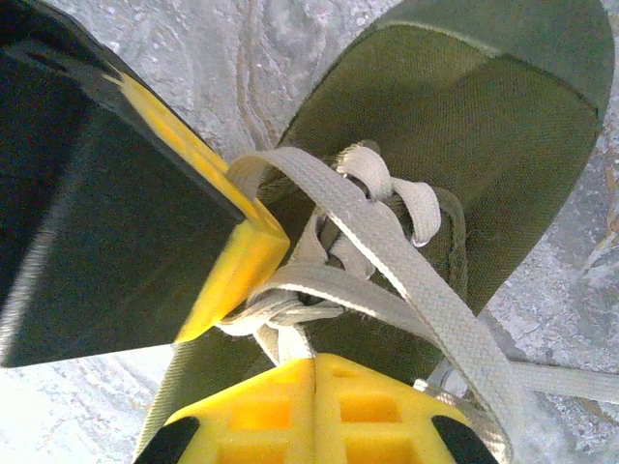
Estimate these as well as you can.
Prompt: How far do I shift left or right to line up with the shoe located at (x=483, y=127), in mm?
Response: Right by 58 millimeters

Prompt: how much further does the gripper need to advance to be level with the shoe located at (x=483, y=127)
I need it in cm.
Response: Around 6.1 centimeters

